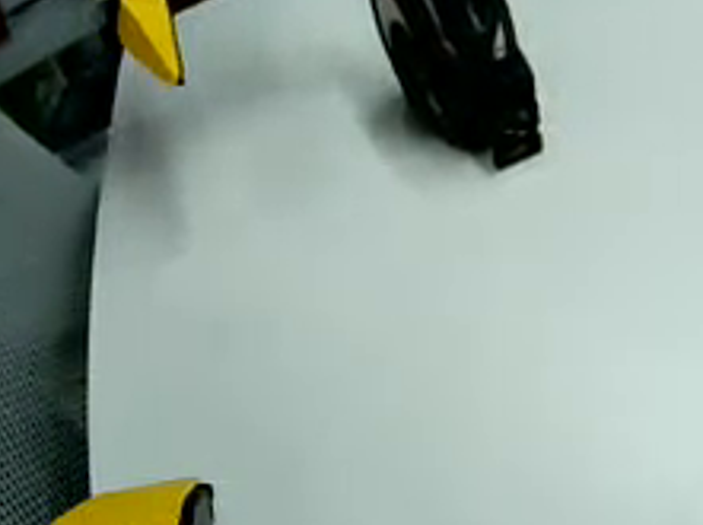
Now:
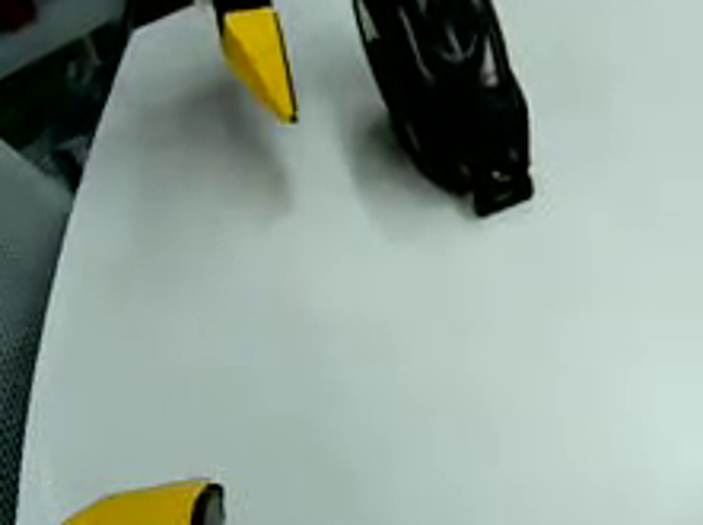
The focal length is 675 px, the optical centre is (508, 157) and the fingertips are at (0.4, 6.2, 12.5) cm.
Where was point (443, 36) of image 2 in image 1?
[464, 15]
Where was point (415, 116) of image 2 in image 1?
[437, 86]
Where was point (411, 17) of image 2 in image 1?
[434, 0]
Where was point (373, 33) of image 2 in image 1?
[396, 17]
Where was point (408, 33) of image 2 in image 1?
[432, 14]
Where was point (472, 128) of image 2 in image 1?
[486, 96]
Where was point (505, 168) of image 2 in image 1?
[518, 126]
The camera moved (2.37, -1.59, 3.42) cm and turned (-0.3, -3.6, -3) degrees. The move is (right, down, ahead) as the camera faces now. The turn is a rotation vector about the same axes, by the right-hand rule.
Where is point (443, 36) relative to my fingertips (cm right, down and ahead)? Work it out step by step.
In image 1: (464, 15)
Lens distortion: small
With the camera's turn undone = (464, 15) rotated by (0.3, 3.6, 3) degrees = (514, 11)
Disparity in x = 514 - 443 = 71 px
Pixels from centre = 514 - 508 = 6 px
Depth = (focal length × move right - pixels from centre × move ahead) / disparity = (675 × 2.37 - 6 × 3.42) / 71 = (1599.75 - 20.52) / 71 = 1579.23 / 71 = 22.2 cm
Right of the camera = (x - centre x) × depth / focal length = (443 - 508) × 22.2 / 675 = -2.1 cm
Down from the camera = (y - centre y) × depth / focal length = (36 - 157) × 22.2 / 675 = -4.0 cm
From the fingertips = (right, down, depth) - fingertips = (-2.1, -4.0, 22.2) - (0.4, 6.2, 12.5) = (-2.5, -10.2, 9.7) cm
Would the fingertips close on that exact spot? no
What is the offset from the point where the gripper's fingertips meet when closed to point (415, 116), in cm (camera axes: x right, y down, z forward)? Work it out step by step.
In image 1: (437, 86)
Lens distortion: small
With the camera's turn undone = (437, 86) rotated by (0.3, 3.6, 3) degrees = (483, 80)
Disparity in x = 483 - 415 = 68 px
Pixels from centre = 483 - 508 = -25 px
Depth = (focal length × move right - pixels from centre × move ahead) / disparity = (675 × 2.37 - (-25) × 3.42) / 68 = (1599.75 - (-85.5)) / 68 = 1685.25 / 68 = 24.8 cm
Right of the camera = (x - centre x) × depth / focal length = (415 - 508) × 24.8 / 675 = -3.4 cm
Down from the camera = (y - centre y) × depth / focal length = (116 - 157) × 24.8 / 675 = -1.5 cm
From the fingertips = (right, down, depth) - fingertips = (-3.4, -1.5, 24.8) - (0.4, 6.2, 12.5) = (-3.8, -7.7, 12.3) cm
Would the fingertips close on that exact spot? no
